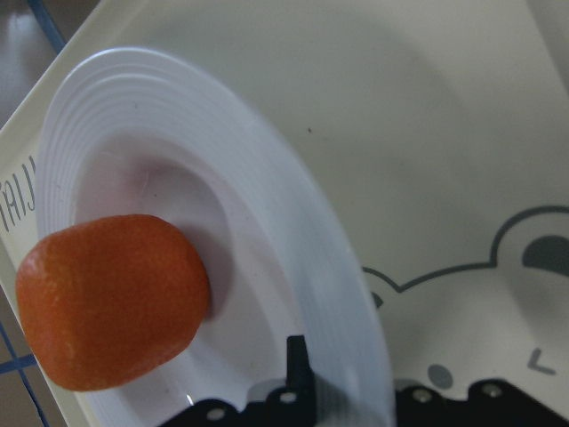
Where's the orange at (113,289) relative to the claw, left or right?
left
Sideways distance, fingertips to the white round plate at (145,135) in cm? Count right as positive.
-6.5
